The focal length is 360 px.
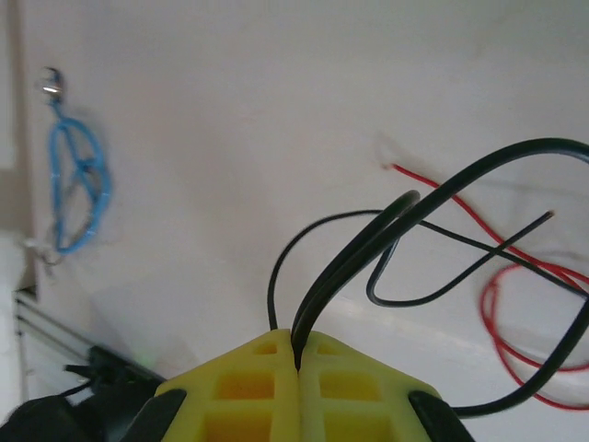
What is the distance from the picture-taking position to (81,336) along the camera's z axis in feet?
1.663

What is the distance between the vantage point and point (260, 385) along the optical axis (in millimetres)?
72

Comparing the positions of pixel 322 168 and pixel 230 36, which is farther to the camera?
pixel 230 36

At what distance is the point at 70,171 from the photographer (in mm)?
453

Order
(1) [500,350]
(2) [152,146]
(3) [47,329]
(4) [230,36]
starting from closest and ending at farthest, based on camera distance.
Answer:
(1) [500,350], (4) [230,36], (2) [152,146], (3) [47,329]

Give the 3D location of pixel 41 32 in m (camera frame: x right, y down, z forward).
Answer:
(-0.315, -0.237, 0.450)

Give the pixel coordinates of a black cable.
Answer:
[368,245]

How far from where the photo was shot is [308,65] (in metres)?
0.277

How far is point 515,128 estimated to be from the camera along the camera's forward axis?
0.216m

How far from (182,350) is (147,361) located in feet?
0.230

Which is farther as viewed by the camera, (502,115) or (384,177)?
(384,177)

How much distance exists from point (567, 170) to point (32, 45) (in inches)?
23.33

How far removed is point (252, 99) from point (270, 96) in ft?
0.059

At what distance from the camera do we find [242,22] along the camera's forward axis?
301mm

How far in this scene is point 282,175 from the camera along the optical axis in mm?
303

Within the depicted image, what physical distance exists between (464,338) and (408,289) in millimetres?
49

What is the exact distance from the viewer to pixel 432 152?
24.2cm

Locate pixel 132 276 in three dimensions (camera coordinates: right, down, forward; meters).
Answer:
(-0.189, 0.066, 0.426)
